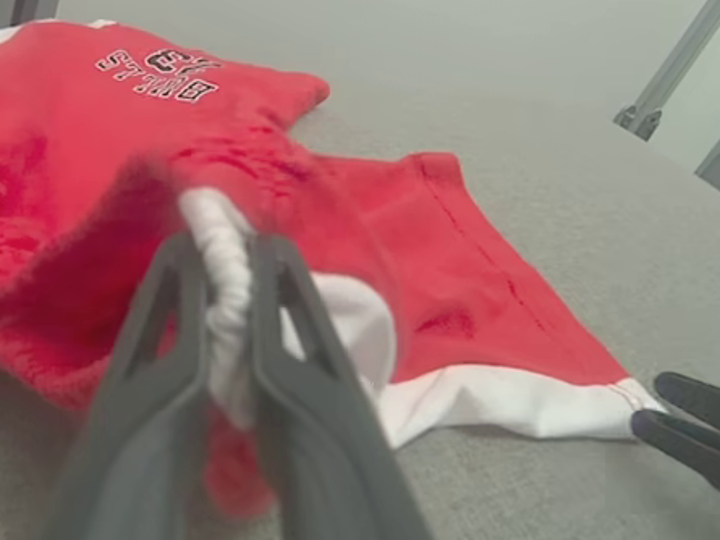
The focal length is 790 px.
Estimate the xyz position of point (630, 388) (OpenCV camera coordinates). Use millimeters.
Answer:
(99, 43, 314)

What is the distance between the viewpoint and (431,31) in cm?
93.1

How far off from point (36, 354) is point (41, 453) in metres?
0.04

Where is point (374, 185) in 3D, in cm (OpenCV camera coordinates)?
(0.6, -3.7, 34.2)

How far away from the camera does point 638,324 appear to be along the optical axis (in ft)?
1.26

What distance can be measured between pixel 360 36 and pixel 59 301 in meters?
0.77

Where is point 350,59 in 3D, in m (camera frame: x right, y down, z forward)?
(-0.010, -0.238, 0.885)

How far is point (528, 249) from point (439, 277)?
9.9cm

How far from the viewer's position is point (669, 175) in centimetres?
61.7

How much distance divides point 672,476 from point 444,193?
5.71 inches

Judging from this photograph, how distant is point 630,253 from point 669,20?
2.861ft

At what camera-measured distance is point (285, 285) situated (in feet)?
0.32

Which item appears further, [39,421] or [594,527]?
[594,527]

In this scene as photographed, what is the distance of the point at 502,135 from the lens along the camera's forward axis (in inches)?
20.48

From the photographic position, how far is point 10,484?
0.568ft

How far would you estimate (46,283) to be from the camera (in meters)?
0.15

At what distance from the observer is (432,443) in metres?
0.25

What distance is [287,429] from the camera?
0.08 m

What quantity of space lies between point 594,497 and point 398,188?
0.14 meters
